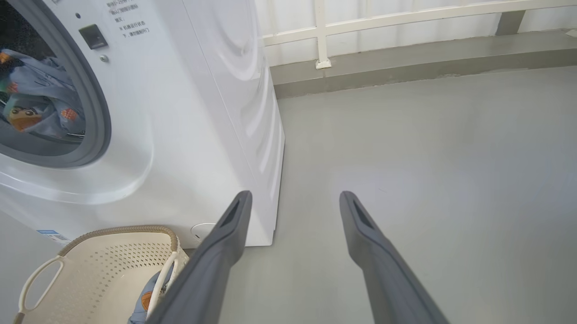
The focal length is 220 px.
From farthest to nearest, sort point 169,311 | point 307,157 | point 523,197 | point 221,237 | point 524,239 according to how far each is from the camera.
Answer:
point 307,157 > point 523,197 > point 524,239 > point 221,237 > point 169,311

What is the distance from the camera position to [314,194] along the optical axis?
1.916ft

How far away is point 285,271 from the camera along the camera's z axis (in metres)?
0.448

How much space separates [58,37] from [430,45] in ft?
4.221

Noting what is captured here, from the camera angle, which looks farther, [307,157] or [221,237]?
[307,157]

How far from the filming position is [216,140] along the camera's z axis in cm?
28.5

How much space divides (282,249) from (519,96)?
0.936 m

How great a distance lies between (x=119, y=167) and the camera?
35.3 centimetres

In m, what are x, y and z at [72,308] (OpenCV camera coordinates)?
(-0.427, 0.291, 0.412)

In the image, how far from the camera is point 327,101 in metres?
0.949

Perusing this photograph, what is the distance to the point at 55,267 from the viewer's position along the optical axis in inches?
16.04

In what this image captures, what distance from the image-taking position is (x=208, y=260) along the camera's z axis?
66mm

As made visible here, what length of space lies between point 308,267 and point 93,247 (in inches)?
17.96

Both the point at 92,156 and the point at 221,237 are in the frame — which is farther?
the point at 92,156

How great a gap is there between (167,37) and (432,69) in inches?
40.80

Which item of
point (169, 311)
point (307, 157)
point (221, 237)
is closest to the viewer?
point (169, 311)

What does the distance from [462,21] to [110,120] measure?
1.370 m

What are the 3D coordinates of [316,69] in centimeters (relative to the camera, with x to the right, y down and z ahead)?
(13.3, -43.1, 103.2)

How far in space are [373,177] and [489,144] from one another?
34.0 centimetres

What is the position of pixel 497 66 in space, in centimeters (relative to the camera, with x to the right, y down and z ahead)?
(84.2, -38.7, 85.5)

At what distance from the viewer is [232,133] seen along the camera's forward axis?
12.78 inches

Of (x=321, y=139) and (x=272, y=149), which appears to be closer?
(x=272, y=149)

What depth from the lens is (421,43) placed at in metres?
1.060
